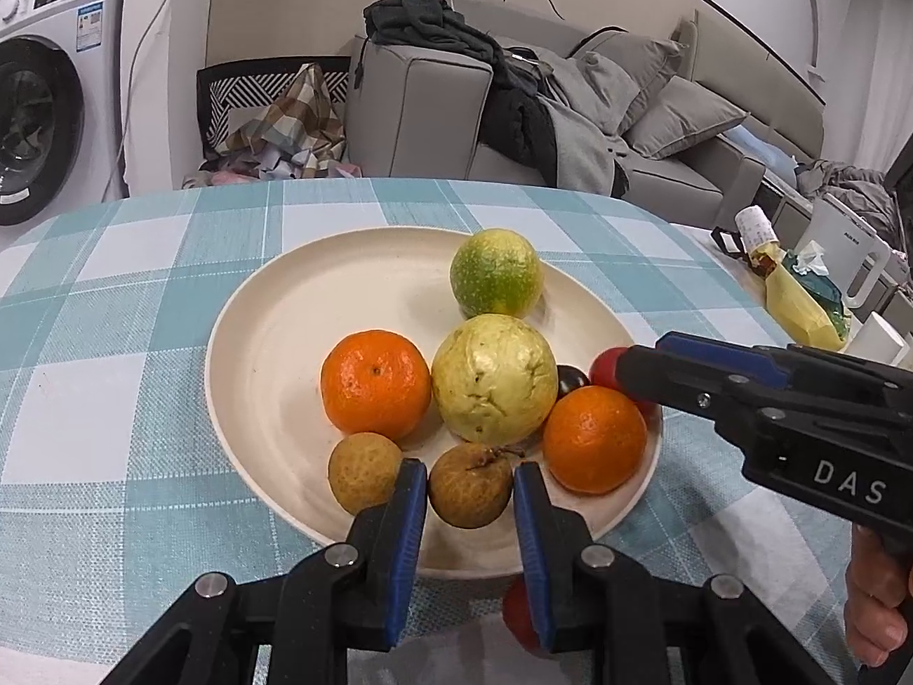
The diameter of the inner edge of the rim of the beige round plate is 18 cm.
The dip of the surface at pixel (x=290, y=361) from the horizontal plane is 7 deg.
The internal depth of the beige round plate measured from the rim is 2 cm.
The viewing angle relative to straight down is 49 deg.
